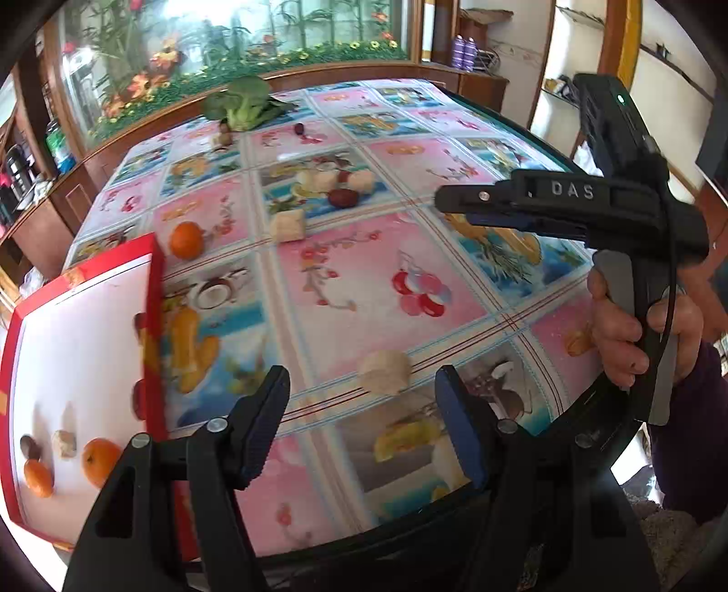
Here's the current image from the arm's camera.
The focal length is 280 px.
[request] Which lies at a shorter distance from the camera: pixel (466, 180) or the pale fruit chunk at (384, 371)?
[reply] The pale fruit chunk at (384, 371)
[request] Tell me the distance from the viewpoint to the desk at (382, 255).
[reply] 21.6 cm
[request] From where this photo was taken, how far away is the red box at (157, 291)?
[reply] 18.4 cm
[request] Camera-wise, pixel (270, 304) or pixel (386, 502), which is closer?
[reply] Pixel (386, 502)
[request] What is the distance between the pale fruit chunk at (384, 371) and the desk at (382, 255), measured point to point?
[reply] 9.6 cm
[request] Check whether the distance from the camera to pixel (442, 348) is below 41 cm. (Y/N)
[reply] Y
